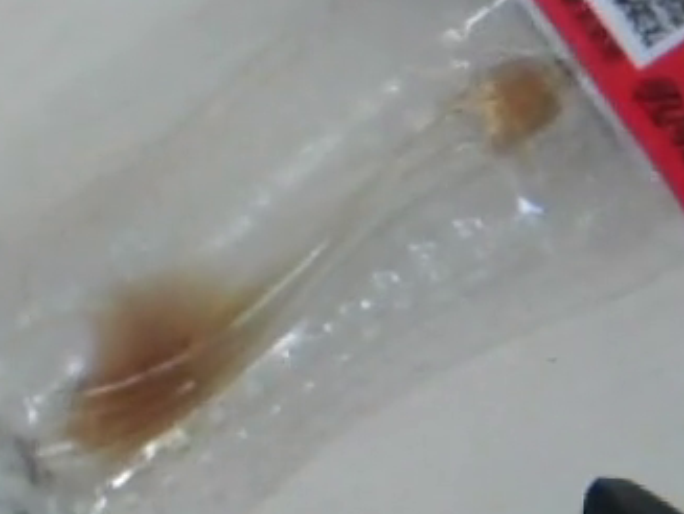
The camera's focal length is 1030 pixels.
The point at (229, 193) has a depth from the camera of 198mm.
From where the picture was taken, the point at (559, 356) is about 189mm away.
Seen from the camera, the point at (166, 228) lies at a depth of 202mm.
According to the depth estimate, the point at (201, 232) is 201mm from the camera.
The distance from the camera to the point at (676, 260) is 183mm.
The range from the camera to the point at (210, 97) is 197mm.
